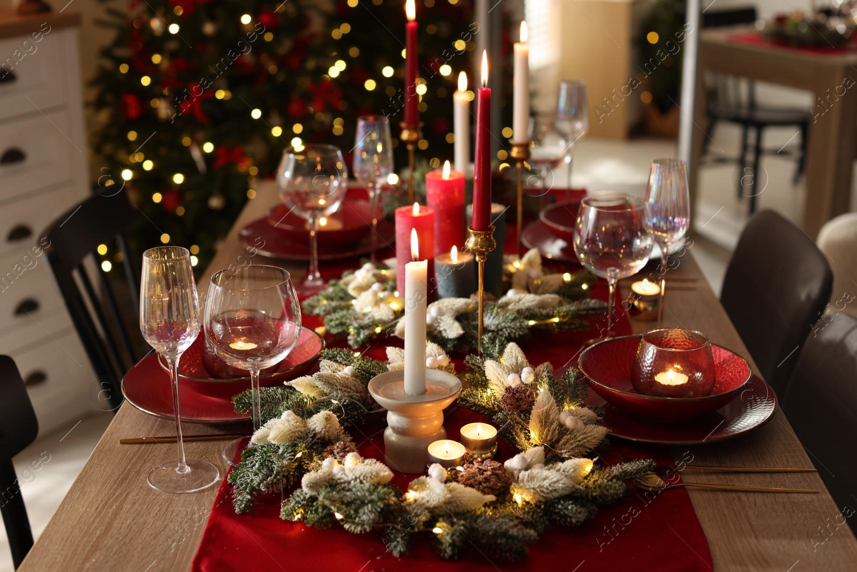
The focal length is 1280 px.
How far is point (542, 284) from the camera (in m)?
1.86
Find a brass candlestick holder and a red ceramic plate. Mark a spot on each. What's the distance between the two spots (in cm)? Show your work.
Brass candlestick holder: pixel (480, 254), depth ≈ 156.2 cm
Red ceramic plate: pixel (698, 427), depth ≈ 148.1 cm
Offset across the image ≈ 32.0 cm
Depth offset = 156.2 - 148.1 = 8.1 cm
Distance = √(offset across the image² + depth offset²) = √(32.0² + 8.1²) = 33.0 cm
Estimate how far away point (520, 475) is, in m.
1.34
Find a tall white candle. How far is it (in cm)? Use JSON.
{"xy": [415, 321], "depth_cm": 135.0}
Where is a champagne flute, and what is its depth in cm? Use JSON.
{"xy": [172, 342], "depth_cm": 142.3}
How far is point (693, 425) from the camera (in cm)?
148.7
